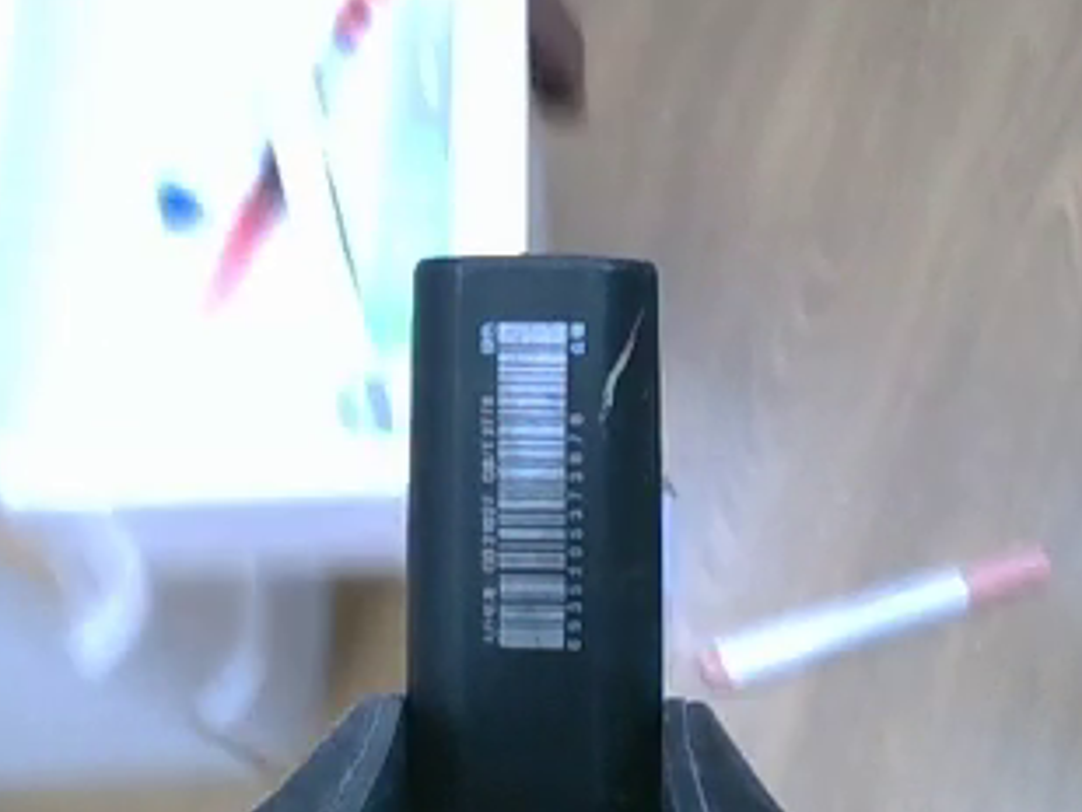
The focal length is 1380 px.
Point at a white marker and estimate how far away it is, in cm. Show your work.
Pixel: (793, 642)
Edges: (701, 672), (1043, 558)
Span in the image = √((1043 - 701)² + (672 - 558)²) = 360 px
Actual span ≈ 12.4 cm
Distance from the camera = focal length × actual span / span in the image = 1380 × 12.4 / 360 = 47.5 cm
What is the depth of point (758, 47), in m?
0.543
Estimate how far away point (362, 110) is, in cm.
34.8
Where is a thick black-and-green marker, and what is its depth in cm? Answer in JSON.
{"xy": [537, 659], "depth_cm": 13.2}
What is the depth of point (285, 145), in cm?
34.7
